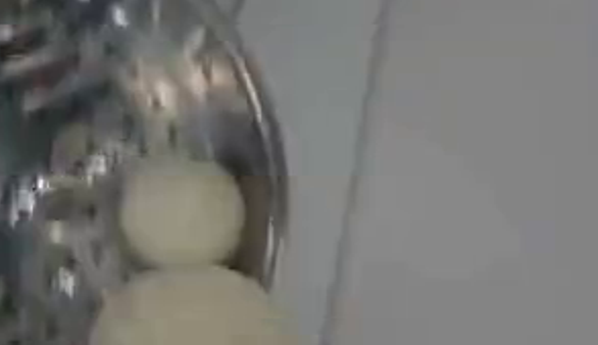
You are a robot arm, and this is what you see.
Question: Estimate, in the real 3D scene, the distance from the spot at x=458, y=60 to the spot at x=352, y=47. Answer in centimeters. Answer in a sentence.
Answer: The distance from the spot at x=458, y=60 to the spot at x=352, y=47 is 13.2 centimeters.

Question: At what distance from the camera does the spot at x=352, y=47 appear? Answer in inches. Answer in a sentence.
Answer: The range from the camera to the spot at x=352, y=47 is 30.0 inches.

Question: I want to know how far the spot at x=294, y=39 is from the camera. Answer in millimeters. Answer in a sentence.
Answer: The spot at x=294, y=39 has a depth from the camera of 723 millimeters.

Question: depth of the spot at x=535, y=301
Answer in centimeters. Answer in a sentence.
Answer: Seen from the camera, the spot at x=535, y=301 lies at a depth of 47.9 centimeters.

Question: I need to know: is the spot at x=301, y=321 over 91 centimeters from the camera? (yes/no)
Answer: No

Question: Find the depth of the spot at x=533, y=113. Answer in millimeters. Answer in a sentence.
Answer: Looking through the camera, the spot at x=533, y=113 is about 559 millimeters away.

